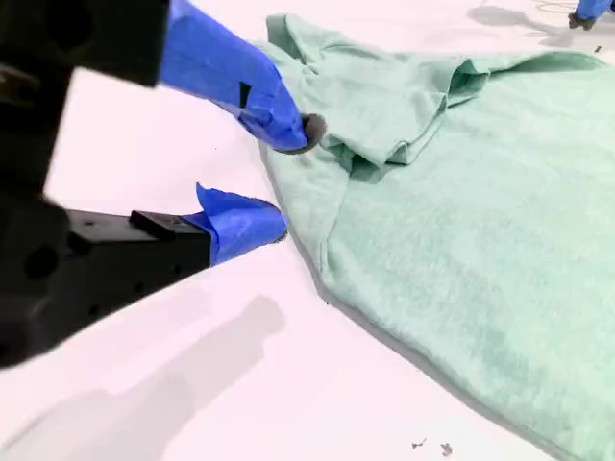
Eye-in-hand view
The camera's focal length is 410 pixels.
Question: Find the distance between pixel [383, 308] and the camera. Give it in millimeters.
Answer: 151 millimeters.

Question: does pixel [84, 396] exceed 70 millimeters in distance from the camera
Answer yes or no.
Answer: Yes.

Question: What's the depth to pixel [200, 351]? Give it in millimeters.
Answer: 140 millimeters.

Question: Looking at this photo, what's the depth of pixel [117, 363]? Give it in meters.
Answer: 0.138 meters.

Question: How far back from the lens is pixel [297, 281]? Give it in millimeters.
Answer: 164 millimeters.

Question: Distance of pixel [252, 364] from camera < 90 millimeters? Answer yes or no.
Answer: No.

